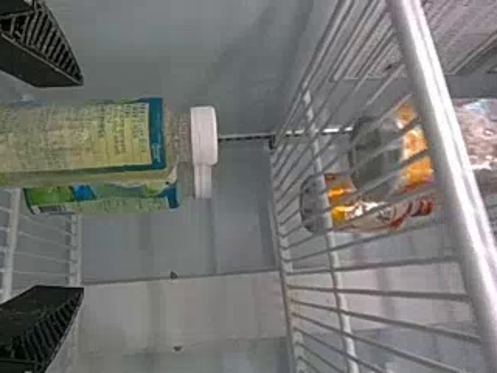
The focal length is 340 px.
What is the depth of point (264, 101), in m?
0.401
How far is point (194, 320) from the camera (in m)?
0.441
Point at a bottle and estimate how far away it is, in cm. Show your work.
Position in the image: (98, 142)
Endpoints: (71, 184), (73, 107)
Span in pixels = √((73 - 71)² + (184 - 107)²) = 77 px
Physical span ≈ 4.9 cm
Depth = focal length · physical span / span in pixels = 340 · 4.9 / 77 = 21.6 cm
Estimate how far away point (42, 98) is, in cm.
35.6
